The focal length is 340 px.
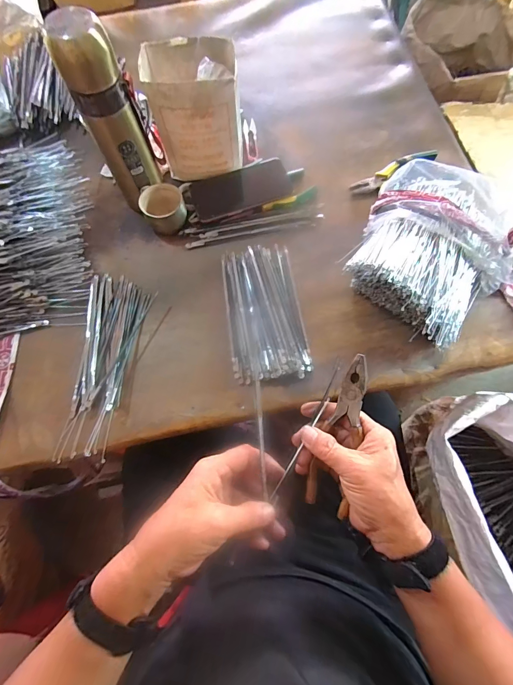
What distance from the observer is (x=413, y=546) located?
0.912ft

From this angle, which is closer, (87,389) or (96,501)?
(87,389)

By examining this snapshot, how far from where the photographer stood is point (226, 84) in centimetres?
42.6

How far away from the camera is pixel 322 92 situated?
629mm

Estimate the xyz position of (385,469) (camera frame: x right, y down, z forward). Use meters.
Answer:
(0.111, 0.108, 0.294)

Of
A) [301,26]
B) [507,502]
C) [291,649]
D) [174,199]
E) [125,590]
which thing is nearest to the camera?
[125,590]

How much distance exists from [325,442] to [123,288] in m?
0.361

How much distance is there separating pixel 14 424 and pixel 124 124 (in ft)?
1.324

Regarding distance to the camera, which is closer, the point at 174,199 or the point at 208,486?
the point at 208,486

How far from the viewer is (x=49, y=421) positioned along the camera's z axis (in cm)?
44.4

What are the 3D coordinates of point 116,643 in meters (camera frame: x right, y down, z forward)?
(-0.105, 0.226, 0.263)

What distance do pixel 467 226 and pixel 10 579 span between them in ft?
3.314

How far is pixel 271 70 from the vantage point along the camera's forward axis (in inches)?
25.40

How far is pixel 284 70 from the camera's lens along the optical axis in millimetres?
646

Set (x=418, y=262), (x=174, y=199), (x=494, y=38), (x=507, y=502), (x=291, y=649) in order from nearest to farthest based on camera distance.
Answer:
1. (x=291, y=649)
2. (x=418, y=262)
3. (x=174, y=199)
4. (x=507, y=502)
5. (x=494, y=38)

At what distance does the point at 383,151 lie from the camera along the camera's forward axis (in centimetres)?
57.2

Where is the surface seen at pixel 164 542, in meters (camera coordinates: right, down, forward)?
(-0.070, 0.151, 0.262)

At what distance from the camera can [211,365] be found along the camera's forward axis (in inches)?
18.43

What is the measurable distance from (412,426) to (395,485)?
1.335 ft

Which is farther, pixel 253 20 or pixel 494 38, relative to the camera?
pixel 494 38

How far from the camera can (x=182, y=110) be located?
0.451m

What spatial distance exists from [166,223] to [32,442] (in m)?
0.346

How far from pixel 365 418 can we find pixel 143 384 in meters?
0.288
